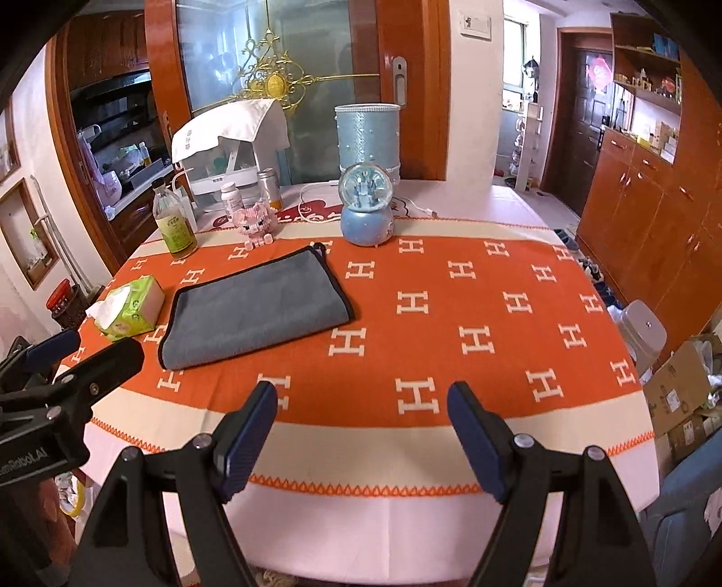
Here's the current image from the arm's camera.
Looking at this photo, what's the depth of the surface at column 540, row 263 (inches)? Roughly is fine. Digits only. 18
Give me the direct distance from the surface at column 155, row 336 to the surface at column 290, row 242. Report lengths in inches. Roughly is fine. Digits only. 13
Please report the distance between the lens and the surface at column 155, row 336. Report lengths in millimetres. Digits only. 386
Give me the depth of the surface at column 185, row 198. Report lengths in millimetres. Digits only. 566
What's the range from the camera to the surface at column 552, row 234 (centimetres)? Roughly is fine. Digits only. 53
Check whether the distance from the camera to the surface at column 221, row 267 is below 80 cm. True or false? true
